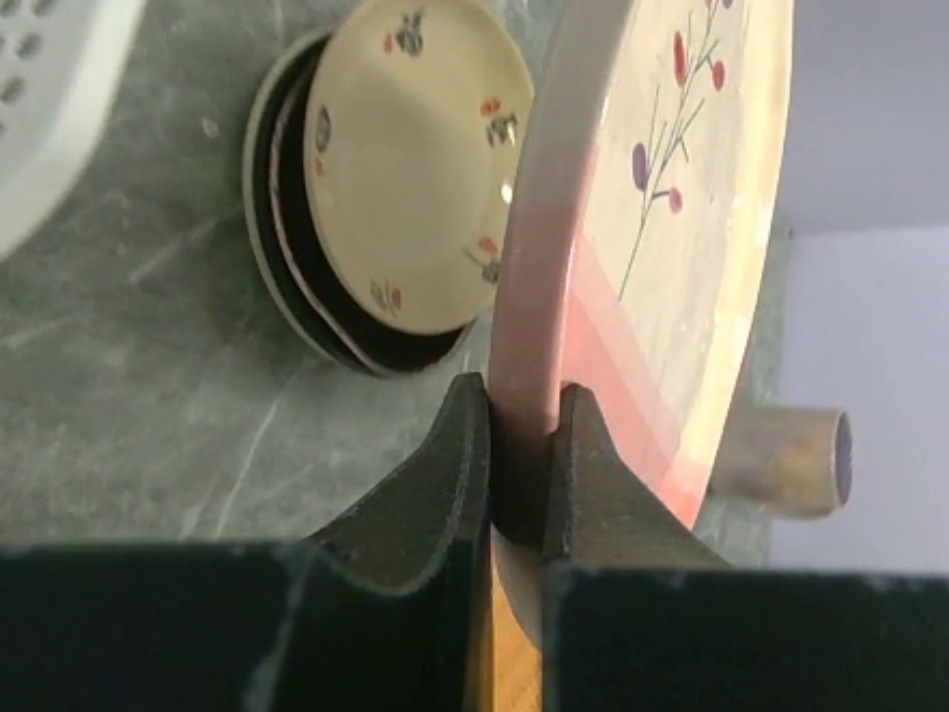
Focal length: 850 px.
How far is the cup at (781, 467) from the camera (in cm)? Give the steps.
Actual size ≈ 9.4 cm
Endpoints: (778, 514), (785, 407)
Size in the image = √((785 − 778)² + (514 − 407)²) = 107 px
Depth = focal length × actual size / size in the image = 850 × 9.4 / 107 = 74.7 cm
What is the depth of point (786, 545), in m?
0.961
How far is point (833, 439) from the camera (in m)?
0.698
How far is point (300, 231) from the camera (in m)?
0.313
